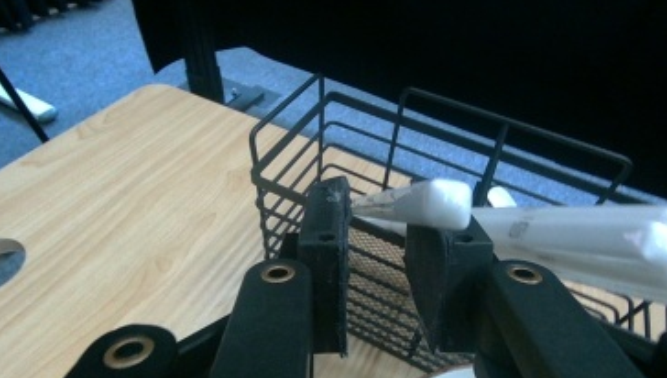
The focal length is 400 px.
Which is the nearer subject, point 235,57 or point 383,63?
point 383,63

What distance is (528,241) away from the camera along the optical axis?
7.8 centimetres

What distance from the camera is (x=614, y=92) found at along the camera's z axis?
938 mm

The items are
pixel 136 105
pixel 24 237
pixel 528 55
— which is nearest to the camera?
pixel 24 237

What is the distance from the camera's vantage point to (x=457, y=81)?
43.86 inches

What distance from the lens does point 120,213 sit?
327 mm

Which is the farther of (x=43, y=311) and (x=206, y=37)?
(x=206, y=37)

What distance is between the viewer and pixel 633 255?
0.07 m

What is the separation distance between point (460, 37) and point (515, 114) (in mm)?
259

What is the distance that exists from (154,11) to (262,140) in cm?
104.1

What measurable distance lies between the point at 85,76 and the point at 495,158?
5.764ft

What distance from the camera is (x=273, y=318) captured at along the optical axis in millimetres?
62

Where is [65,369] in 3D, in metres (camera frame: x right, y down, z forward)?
(-0.163, 0.110, 0.240)

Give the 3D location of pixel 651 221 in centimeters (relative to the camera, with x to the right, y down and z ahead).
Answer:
(5.5, 0.6, 6.7)

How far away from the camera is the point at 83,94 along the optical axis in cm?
146.3

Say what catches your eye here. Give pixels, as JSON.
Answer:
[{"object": "wire basket", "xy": [338, 134]}]

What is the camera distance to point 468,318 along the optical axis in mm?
80

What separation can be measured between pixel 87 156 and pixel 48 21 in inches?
77.08
